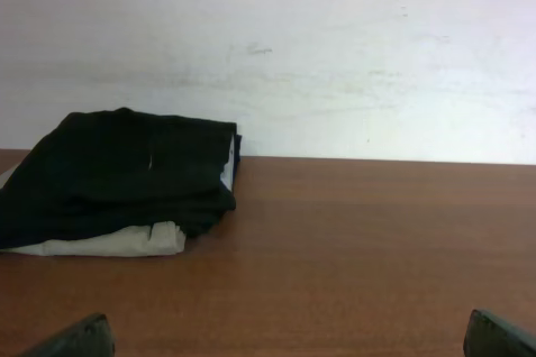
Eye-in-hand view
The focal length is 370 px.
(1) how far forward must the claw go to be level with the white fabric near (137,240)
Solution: That'd be 24.4 cm.
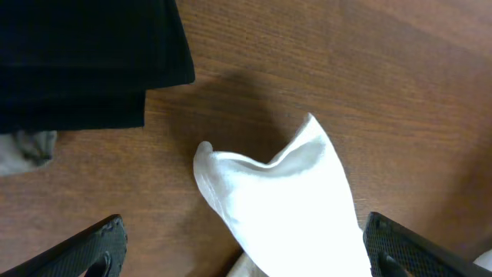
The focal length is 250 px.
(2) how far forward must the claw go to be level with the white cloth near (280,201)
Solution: That'd be 3.5 cm.
